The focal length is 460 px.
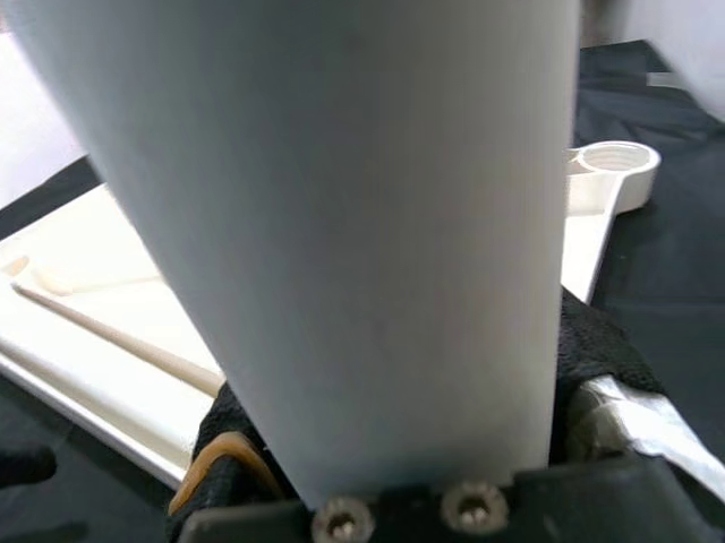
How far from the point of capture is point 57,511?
0.217 metres

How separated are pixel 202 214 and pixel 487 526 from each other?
0.050 m

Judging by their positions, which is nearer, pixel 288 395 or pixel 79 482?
pixel 288 395

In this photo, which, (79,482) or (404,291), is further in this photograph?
(79,482)

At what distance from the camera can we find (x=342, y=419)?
0.200 feet

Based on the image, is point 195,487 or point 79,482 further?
point 79,482

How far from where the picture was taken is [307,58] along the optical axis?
1.44 inches

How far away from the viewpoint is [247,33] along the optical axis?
35 millimetres

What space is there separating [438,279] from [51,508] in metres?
0.257

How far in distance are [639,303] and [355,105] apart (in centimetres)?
28.1

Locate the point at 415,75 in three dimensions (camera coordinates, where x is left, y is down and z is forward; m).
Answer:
(-0.004, -0.016, 0.039)

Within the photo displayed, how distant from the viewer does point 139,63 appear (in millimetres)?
38

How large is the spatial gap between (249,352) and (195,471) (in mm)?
24

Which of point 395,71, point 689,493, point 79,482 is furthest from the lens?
point 79,482

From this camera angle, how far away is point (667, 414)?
0.067 metres

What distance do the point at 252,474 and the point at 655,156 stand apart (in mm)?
361

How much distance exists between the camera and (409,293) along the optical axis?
0.050 m

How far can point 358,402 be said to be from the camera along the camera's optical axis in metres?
0.059

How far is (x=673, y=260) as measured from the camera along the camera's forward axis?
0.295 m

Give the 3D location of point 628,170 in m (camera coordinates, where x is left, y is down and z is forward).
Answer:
(-0.194, -0.070, 0.341)

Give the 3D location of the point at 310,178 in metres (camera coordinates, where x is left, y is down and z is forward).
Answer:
(0.005, -0.008, 0.042)

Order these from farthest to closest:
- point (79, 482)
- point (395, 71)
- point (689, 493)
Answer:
1. point (79, 482)
2. point (689, 493)
3. point (395, 71)

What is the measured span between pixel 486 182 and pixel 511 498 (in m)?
0.042
